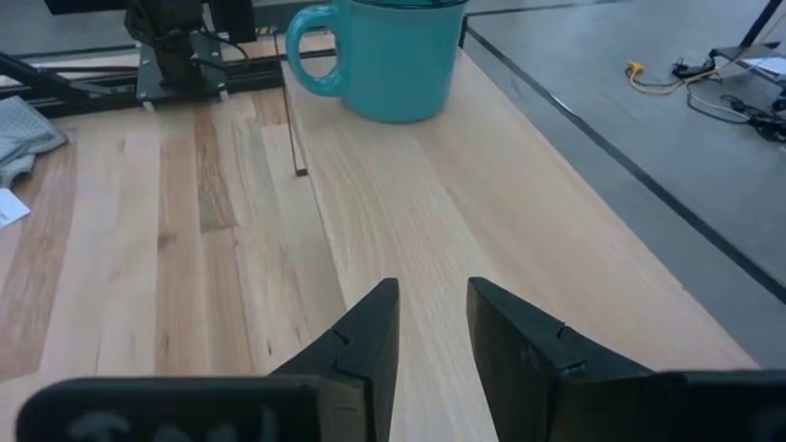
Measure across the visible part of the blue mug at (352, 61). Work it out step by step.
Physical span ≈ 12.9 cm
Endpoints: (289, 61), (453, 61)
Span in the image = 453 - 289 = 164 px
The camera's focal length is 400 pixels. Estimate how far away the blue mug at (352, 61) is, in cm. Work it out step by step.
Distance = focal length * physical span / span in the image = 400 * 12.9 / 164 = 31.5 cm
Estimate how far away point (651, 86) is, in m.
2.563
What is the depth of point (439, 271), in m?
0.235
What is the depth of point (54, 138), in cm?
50.9
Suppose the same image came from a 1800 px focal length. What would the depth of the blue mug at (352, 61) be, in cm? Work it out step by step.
Distance = focal length * physical span / span in the image = 1800 * 12.9 / 164 = 141.6 cm
